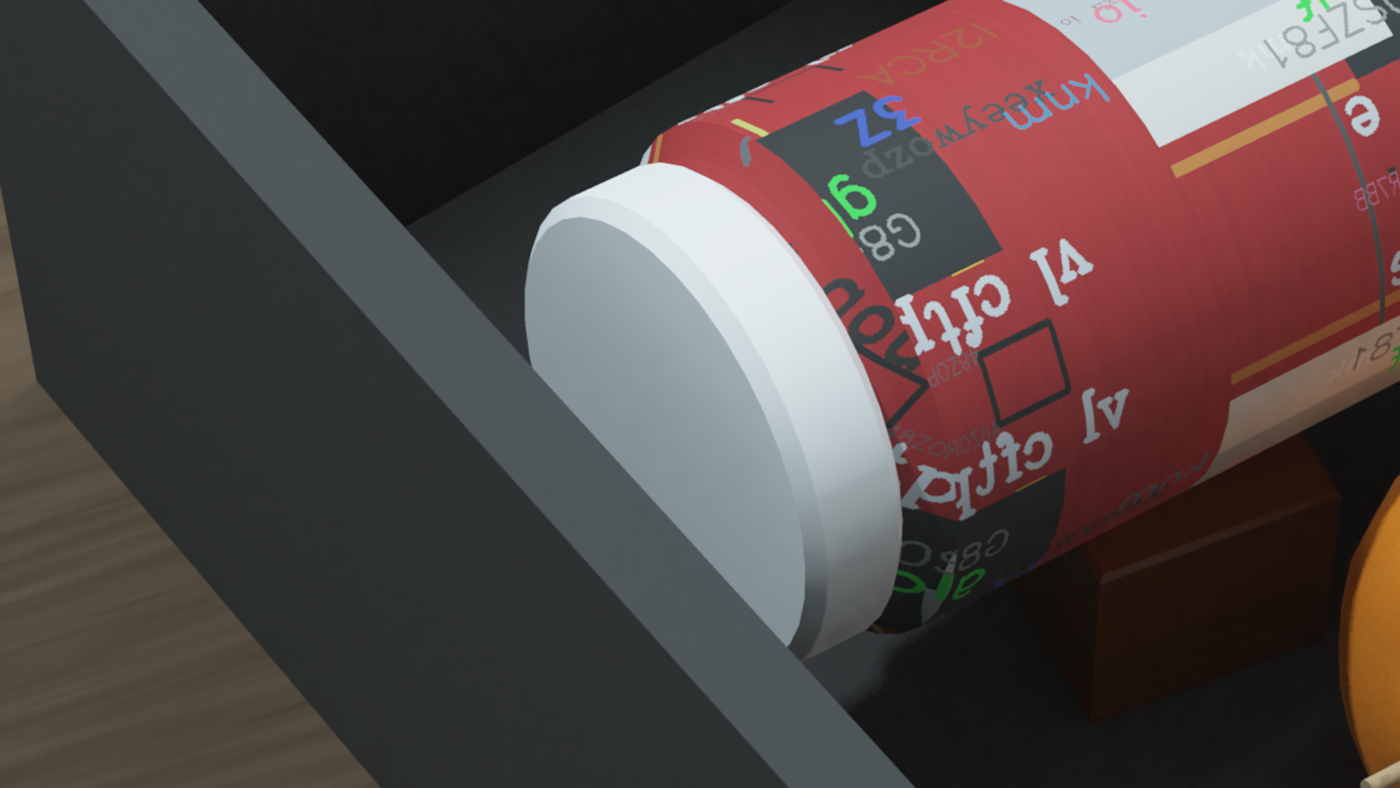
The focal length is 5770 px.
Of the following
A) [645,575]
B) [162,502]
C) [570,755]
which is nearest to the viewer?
[645,575]

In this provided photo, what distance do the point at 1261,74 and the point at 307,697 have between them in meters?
0.171

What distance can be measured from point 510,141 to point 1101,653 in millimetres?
132

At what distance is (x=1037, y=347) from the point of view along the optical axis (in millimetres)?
716

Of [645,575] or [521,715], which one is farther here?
[521,715]

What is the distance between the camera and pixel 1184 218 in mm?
727

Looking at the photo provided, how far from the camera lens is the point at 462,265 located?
856 mm

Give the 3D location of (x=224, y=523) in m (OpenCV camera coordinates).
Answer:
(-0.066, 0.018, 0.803)

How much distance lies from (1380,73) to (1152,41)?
3.1 centimetres

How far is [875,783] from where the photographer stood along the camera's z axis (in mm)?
663

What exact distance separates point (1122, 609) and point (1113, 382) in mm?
68

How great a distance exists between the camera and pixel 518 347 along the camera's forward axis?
84.7 centimetres

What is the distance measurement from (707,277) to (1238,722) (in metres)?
0.138

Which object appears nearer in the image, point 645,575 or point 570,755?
point 645,575

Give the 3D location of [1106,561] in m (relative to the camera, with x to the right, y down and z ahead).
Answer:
(0.055, 0.023, 0.778)

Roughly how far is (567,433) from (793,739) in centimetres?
5.1

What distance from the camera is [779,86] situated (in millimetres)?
737

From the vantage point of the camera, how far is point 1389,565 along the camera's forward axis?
2.452ft

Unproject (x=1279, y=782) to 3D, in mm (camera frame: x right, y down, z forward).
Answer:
(80, 54, 800)

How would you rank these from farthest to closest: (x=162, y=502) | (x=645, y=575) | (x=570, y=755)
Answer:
(x=162, y=502)
(x=570, y=755)
(x=645, y=575)

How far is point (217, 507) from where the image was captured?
2.632 ft

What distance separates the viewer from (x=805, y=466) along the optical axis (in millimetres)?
705
